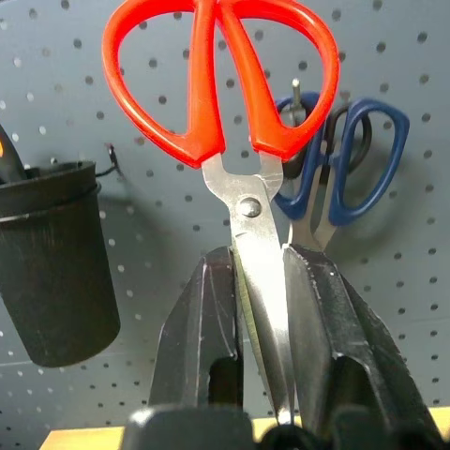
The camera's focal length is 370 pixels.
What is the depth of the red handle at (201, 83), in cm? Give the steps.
Real span ≈ 7.7 cm
Endpoints: (109, 83), (337, 83)
Apparent span = 337 - 109 = 228 px
Depth = focal length × real span / apparent span = 370 × 7.7 / 228 = 12.5 cm
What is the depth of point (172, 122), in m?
0.262
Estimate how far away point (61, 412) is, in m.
0.402
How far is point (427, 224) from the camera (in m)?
0.263
